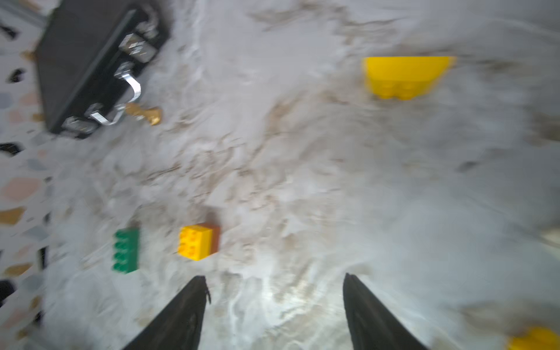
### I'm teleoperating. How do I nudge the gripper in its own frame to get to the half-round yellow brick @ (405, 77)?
Right by 107 mm, up by 82 mm, forward by 118 mm

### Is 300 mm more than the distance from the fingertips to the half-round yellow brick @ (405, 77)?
Yep

